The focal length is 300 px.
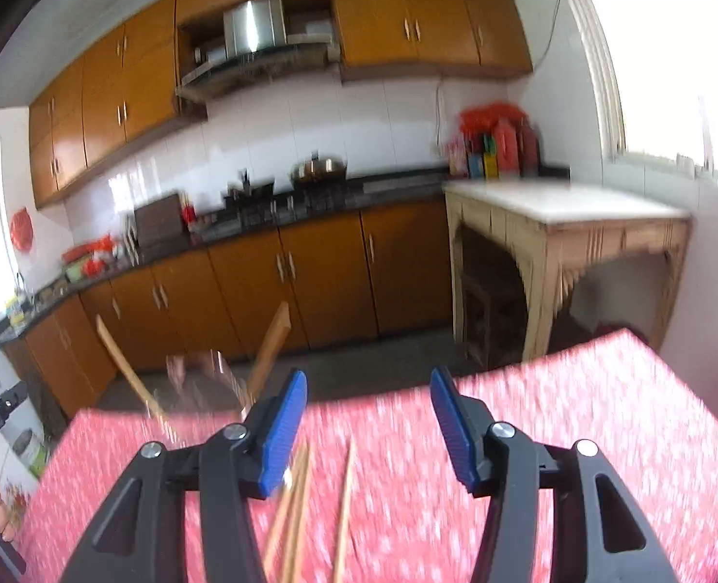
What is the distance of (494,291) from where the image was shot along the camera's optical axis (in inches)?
39.31

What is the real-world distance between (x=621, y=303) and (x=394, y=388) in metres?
1.19

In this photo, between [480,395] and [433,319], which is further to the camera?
[433,319]

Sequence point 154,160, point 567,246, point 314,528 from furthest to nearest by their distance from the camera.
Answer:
point 154,160 → point 567,246 → point 314,528

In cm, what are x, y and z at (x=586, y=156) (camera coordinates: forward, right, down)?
(103.8, 111.4, -68.3)

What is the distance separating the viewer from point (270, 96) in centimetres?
147.5

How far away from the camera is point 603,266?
3.660 feet

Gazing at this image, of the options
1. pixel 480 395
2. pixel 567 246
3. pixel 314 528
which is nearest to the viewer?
pixel 314 528

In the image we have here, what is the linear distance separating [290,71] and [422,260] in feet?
4.31

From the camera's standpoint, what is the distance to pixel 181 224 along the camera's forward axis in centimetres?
165.9

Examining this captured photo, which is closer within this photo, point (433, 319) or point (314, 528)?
point (314, 528)

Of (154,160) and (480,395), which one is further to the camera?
(154,160)

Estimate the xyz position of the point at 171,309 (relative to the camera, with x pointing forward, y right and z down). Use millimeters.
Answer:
(1380, -1011, 88)

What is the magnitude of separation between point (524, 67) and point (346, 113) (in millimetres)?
1117

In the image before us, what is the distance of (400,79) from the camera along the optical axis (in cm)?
148.2

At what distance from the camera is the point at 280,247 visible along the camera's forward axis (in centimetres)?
130.7

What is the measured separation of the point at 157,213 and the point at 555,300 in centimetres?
215.8

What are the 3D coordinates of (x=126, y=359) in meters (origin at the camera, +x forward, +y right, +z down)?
(1.501, -1.554, 0.435)

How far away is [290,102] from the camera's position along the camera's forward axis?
1.51m

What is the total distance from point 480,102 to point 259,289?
178.0cm

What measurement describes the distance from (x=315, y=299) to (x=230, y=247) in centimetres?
48.0

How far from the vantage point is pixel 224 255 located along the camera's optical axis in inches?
50.94

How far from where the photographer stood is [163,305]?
1364 millimetres
